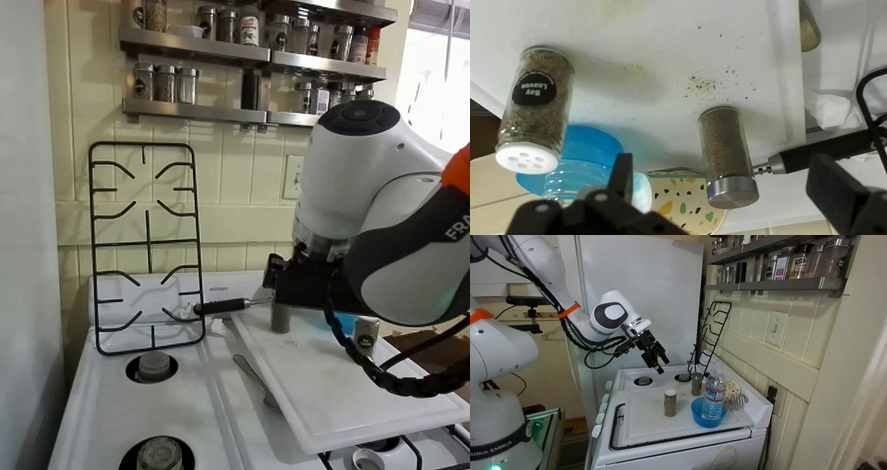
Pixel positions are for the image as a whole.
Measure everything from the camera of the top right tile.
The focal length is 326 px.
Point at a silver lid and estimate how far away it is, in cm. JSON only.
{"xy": [733, 192], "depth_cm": 27.5}
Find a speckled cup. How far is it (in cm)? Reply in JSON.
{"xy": [682, 201], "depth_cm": 36.3}
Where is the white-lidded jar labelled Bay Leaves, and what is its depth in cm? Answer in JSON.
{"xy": [537, 102], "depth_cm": 21.6}
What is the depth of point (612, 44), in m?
0.248
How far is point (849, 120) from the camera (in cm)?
38.0
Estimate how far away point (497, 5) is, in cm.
21.9
